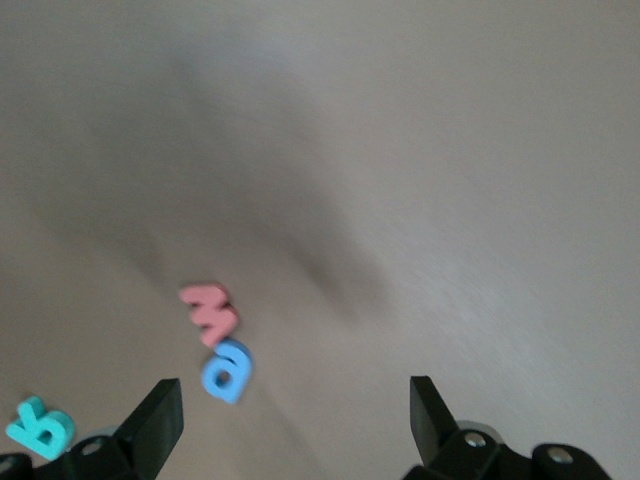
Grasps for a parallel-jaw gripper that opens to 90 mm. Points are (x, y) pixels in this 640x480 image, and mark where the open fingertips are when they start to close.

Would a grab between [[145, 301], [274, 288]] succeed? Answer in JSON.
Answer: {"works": true}

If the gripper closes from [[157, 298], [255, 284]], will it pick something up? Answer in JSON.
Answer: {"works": true}

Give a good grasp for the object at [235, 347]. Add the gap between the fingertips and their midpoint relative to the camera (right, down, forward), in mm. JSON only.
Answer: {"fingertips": [[199, 268], [224, 411]], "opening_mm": 87, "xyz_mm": [-65, 59, 226]}

